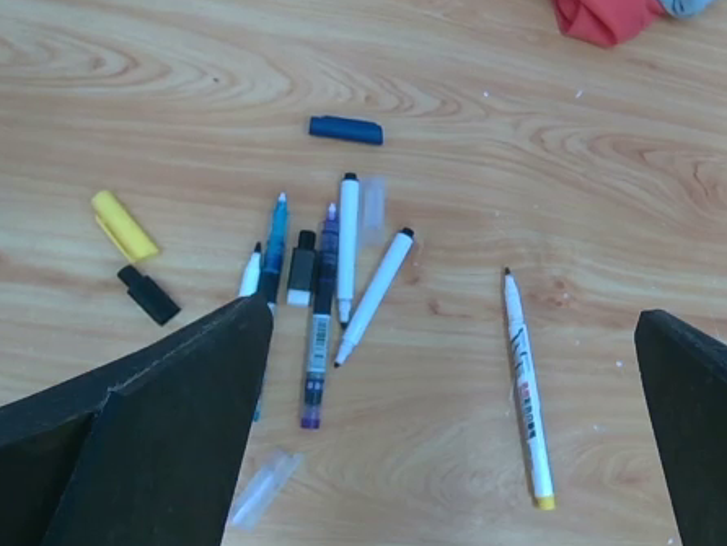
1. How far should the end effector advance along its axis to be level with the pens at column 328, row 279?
0.117 meters or so.
